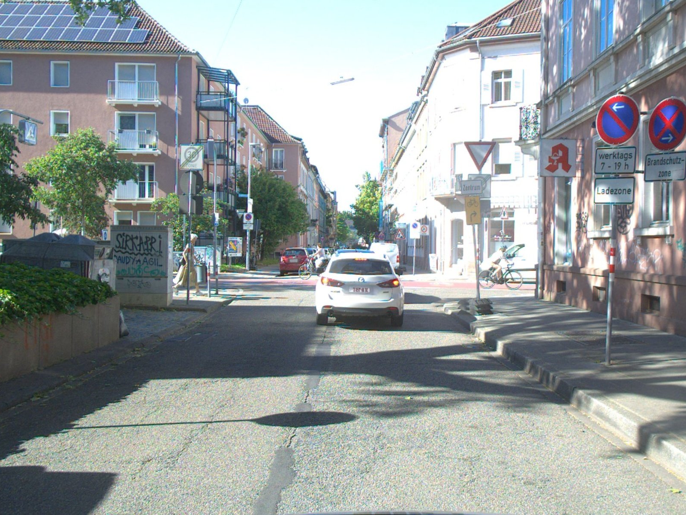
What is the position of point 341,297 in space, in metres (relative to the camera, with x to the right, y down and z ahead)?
(-0.02, 0.75, 13.64)

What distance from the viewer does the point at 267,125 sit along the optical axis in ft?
261

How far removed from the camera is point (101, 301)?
1058 centimetres

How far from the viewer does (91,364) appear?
379 inches

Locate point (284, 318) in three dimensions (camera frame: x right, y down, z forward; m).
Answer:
(-1.34, 1.32, 15.96)

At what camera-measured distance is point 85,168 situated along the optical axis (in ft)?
107

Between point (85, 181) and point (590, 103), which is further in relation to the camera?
point (85, 181)

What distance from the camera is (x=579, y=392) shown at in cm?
739

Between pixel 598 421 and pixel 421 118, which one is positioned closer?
pixel 598 421

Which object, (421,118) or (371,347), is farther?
(421,118)

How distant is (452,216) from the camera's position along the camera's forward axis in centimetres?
3865

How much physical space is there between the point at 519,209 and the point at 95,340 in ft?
95.6

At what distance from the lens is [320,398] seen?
286 inches

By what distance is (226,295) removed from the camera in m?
21.1

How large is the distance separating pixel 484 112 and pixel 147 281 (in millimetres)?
24799

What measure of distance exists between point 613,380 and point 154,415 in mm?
4873

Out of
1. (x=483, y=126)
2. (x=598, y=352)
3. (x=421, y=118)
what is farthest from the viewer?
(x=421, y=118)

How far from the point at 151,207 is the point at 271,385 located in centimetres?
3547

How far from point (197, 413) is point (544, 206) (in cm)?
1412

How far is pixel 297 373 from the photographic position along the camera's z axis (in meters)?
8.82

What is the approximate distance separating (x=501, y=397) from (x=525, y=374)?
1.57 m

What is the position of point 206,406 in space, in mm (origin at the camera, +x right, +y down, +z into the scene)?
(-1359, 1415, 6981)

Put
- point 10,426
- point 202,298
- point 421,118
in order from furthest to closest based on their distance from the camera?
point 421,118 → point 202,298 → point 10,426
